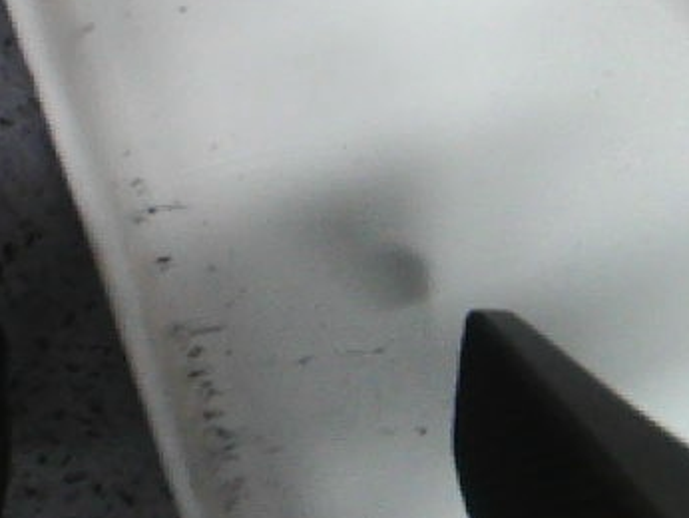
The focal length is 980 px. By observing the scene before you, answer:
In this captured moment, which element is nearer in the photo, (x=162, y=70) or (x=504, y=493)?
(x=504, y=493)

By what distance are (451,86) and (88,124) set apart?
0.171 feet

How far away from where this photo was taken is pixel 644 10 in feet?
0.485

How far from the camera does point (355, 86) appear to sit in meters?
0.140

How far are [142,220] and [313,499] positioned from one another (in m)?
0.050

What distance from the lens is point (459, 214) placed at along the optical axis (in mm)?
148

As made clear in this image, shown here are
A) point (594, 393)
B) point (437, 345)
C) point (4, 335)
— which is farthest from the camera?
point (437, 345)

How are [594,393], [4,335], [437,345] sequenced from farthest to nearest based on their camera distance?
[437,345] > [4,335] > [594,393]

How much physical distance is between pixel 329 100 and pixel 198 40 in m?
0.021

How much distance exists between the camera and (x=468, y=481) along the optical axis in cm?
12.3

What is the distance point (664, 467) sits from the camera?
0.090 meters

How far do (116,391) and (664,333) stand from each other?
8.5 centimetres

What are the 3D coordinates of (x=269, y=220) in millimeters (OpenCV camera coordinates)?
(-11, -5, 142)

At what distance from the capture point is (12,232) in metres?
0.128

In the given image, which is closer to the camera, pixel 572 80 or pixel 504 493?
pixel 504 493

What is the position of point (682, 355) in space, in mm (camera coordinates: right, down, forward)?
(52, 14, 165)

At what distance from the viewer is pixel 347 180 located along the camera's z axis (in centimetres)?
14.3

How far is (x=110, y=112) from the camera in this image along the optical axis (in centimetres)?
13.2

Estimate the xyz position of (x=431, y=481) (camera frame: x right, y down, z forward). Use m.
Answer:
(0.013, 0.033, 0.158)

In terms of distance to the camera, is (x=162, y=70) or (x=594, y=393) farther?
(x=162, y=70)

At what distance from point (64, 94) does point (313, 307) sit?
4.7 centimetres

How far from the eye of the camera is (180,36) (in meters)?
0.133

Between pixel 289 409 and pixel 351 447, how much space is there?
0.011m
